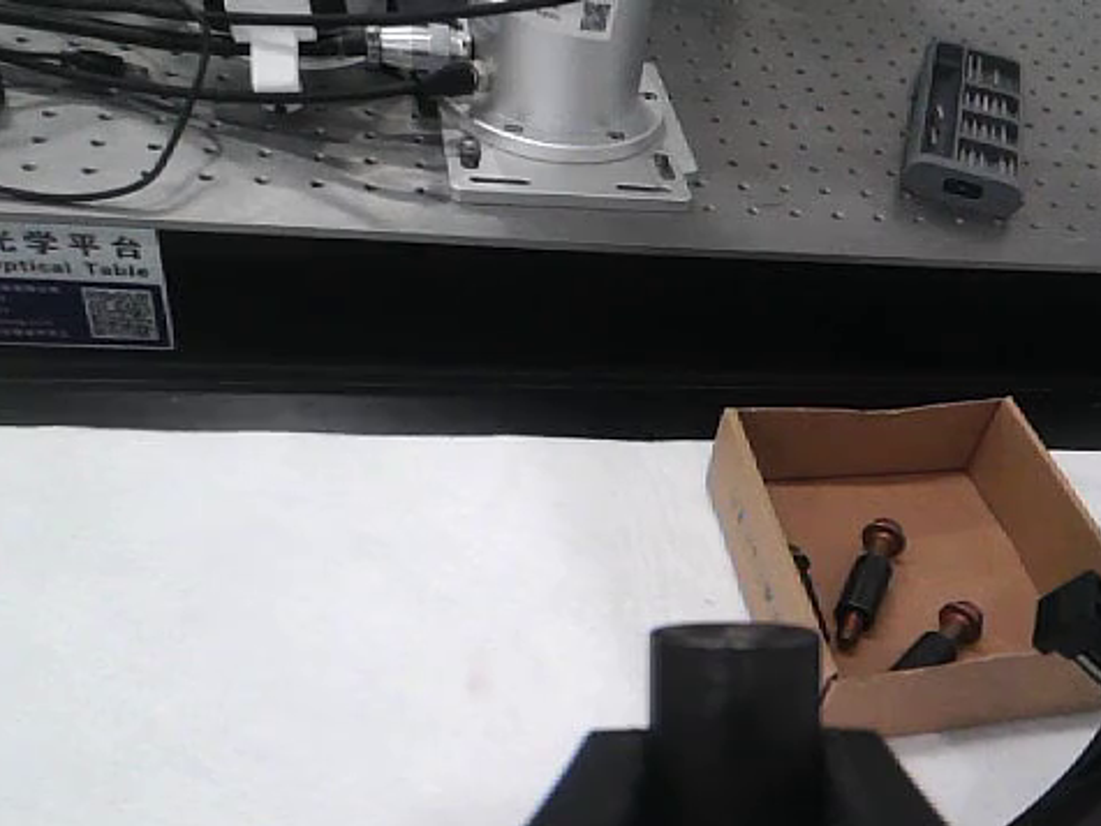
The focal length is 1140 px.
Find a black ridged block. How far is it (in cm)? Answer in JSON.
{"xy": [968, 128], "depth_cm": 69.0}
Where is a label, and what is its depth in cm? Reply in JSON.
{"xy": [70, 283], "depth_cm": 53.1}
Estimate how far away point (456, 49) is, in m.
0.586
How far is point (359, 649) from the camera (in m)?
0.440
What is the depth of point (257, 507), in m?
0.479
